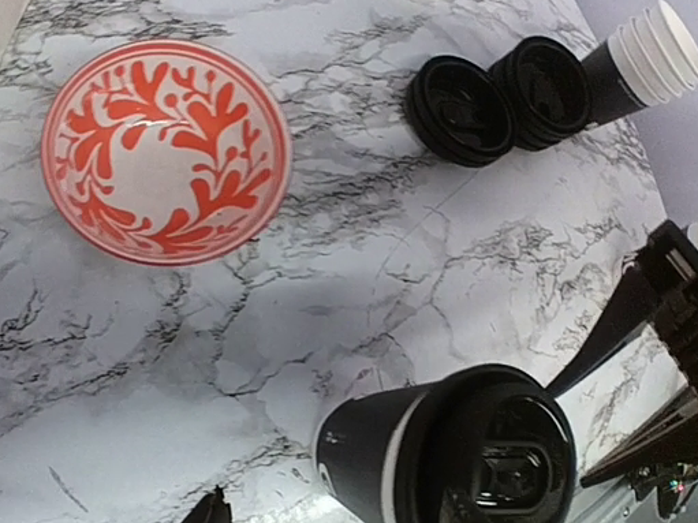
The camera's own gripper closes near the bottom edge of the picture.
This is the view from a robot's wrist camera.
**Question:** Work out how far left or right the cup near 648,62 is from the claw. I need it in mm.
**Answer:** right 280mm

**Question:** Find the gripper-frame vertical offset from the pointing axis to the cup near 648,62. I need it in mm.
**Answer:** up 129mm

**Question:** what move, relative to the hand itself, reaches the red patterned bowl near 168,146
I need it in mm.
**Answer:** left 89mm; up 54mm; forward 176mm

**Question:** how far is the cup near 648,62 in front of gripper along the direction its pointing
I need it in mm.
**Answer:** 303mm

